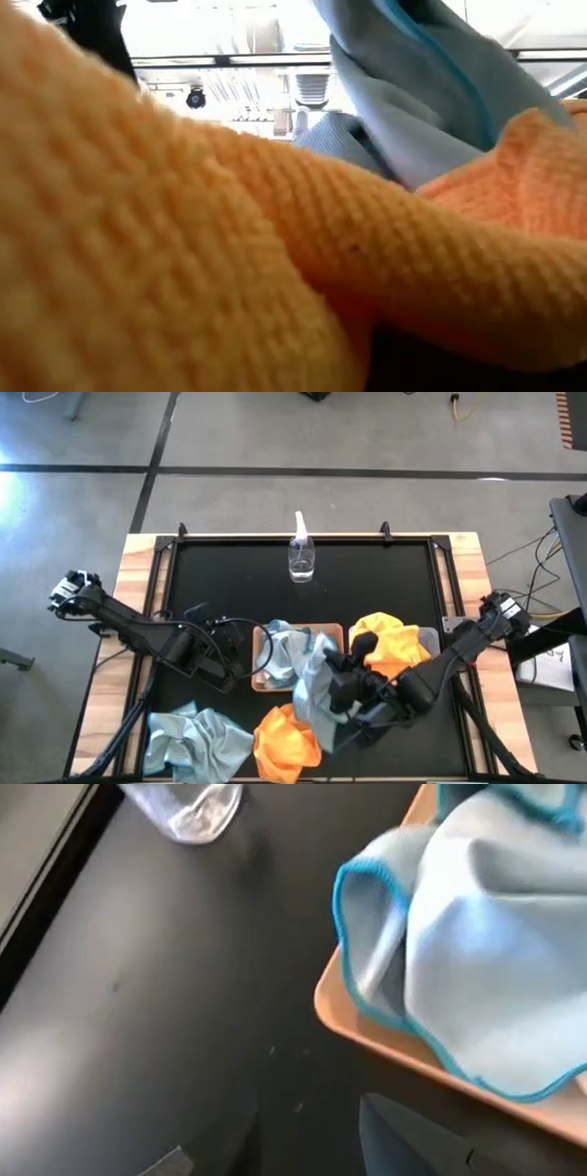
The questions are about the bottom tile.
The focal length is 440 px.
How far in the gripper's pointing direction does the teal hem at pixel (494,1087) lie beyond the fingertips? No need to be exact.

About 0.07 meters

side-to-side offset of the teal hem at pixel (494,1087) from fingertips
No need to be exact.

0.08 meters to the right

